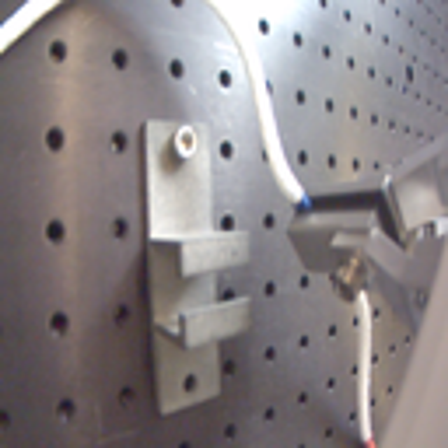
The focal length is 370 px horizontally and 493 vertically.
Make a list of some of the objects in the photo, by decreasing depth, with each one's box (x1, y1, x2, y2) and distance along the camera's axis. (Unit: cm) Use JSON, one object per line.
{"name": "silver hex socket screw", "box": [175, 126, 196, 161], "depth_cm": 14.5}
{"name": "metal bracket", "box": [144, 122, 252, 416], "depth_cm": 11.9}

